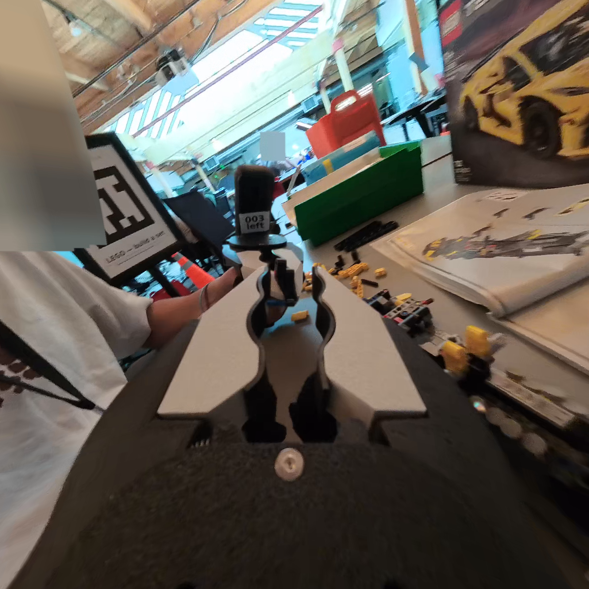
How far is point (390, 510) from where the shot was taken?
43 mm

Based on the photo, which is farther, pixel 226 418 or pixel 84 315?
pixel 84 315

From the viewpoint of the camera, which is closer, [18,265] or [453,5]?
[18,265]

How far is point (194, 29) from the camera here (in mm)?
3761

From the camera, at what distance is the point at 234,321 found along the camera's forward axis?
9.3cm

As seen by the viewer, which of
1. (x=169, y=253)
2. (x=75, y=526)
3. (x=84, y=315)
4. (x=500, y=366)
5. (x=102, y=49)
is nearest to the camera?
(x=75, y=526)

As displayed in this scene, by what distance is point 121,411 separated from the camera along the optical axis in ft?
0.21

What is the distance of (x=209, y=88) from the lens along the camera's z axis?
16.401 feet

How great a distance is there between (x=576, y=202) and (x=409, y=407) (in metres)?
0.35

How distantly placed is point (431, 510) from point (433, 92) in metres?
4.05

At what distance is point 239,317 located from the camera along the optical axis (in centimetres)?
9.5

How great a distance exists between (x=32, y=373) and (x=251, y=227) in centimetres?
28.2

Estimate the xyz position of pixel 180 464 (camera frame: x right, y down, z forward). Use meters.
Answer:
(-0.023, 0.034, 0.050)

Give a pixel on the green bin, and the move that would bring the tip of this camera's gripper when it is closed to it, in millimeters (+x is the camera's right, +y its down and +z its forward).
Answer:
(360, 204), offset (141, -177, 374)

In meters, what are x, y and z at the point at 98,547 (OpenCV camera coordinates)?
(-0.032, 0.041, 0.040)

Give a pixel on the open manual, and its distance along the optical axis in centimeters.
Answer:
(497, 248), 26.4 centimeters

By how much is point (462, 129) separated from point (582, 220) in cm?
28.4

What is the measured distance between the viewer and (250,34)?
14.787 ft

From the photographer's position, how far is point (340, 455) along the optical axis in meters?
0.05
